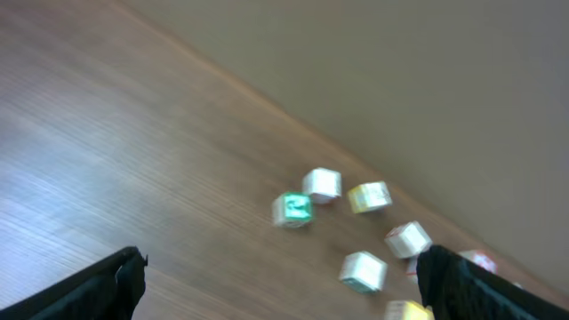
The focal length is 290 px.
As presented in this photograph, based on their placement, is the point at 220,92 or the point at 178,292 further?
the point at 220,92

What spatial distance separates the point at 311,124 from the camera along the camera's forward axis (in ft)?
1.329

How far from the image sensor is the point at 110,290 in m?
0.078

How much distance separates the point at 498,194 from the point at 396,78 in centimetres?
20.7

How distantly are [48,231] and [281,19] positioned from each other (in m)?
0.299

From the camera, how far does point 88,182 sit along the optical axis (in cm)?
27.6

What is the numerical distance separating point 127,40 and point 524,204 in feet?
1.764

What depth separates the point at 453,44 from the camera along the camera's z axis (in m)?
0.255

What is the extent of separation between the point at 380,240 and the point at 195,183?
0.237m

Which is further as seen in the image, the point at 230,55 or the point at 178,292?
the point at 230,55

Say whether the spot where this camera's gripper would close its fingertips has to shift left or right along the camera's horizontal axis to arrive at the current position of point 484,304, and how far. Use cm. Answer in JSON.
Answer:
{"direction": "right", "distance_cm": 4.9}

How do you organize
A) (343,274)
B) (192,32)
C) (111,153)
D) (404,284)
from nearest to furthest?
(111,153)
(343,274)
(404,284)
(192,32)

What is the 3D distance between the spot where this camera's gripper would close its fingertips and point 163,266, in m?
0.215

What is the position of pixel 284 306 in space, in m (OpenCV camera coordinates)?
(0.000, 0.147, 0.289)

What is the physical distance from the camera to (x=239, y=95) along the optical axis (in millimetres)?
388

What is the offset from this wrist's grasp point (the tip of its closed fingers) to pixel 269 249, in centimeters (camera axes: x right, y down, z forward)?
(-1.6, 6.1, 21.4)

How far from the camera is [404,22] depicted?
0.851ft

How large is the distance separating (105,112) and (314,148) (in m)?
0.251

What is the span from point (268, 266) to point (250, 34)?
0.263 m

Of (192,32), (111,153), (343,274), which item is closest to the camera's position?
(111,153)

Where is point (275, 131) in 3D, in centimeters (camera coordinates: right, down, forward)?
(-1.3, -3.9, 38.3)

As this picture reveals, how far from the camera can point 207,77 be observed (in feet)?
1.258

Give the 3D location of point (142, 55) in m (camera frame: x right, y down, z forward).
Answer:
(-0.180, -0.132, 0.362)

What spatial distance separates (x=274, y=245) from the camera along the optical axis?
1.026 feet

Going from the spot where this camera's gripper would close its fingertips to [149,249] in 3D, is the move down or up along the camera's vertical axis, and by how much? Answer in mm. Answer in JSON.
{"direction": "down", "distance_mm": 50}

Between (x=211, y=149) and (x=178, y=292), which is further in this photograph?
(x=211, y=149)

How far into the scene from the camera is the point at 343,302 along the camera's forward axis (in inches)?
12.27
